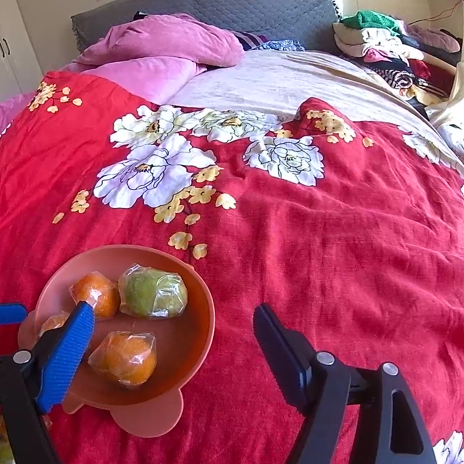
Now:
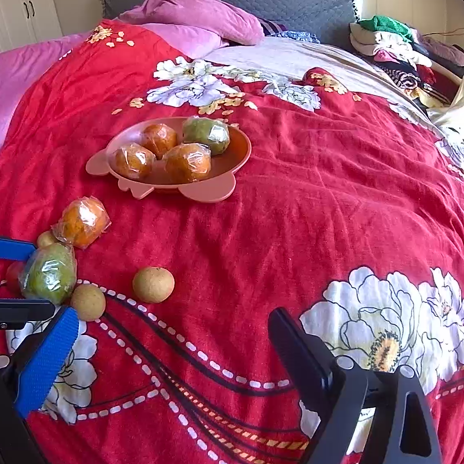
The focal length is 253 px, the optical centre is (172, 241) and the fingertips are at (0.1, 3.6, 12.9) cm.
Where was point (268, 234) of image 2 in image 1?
out of view
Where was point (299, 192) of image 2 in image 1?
[275, 410]
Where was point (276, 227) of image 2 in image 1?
out of view
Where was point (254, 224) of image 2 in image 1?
out of view
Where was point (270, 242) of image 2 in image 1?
out of view
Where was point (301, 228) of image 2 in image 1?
out of view
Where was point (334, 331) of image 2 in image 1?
out of view
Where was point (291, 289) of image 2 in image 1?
out of view
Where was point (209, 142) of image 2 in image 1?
[152, 320]
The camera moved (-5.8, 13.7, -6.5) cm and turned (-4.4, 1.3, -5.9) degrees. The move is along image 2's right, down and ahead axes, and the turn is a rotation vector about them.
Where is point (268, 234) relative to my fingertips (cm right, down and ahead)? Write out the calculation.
Match in image 1: out of view, so can't triangulate
Estimated depth ≈ 17.2 cm
Right of the camera ≈ 6.8 cm
Down from the camera ≈ -0.6 cm
Offset = (right, down, depth) - fingertips = (6.8, -0.6, 17.2) - (0.1, 3.6, 12.9) = (6.7, -4.2, 4.3) cm
Is that point where the fingertips would close? no
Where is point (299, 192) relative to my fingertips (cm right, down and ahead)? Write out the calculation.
Match in image 1: (275, 410)
Lens distortion: too large to triangulate
Estimated depth ≈ 18.9 cm
Right of the camera ≈ 10.6 cm
Down from the camera ≈ -4.1 cm
Offset = (right, down, depth) - fingertips = (10.6, -4.1, 18.9) - (0.1, 3.6, 12.9) = (10.5, -7.7, 6.0) cm
Is that point where the fingertips would close? no
